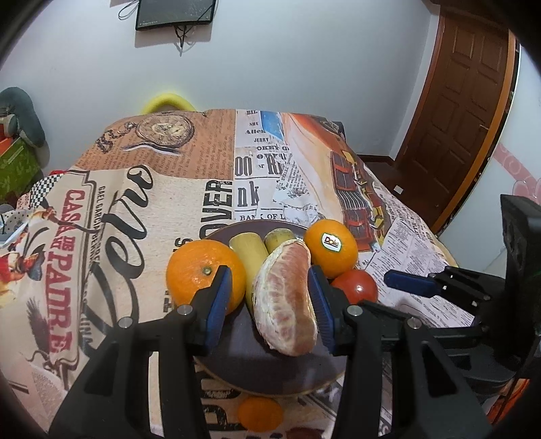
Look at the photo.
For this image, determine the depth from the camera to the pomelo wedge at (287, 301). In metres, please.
0.142
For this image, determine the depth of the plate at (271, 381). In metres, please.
0.129
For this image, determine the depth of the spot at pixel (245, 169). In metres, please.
0.357
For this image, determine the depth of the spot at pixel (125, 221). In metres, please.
0.216
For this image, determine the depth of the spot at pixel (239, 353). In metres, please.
0.148
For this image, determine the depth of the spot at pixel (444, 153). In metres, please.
1.325
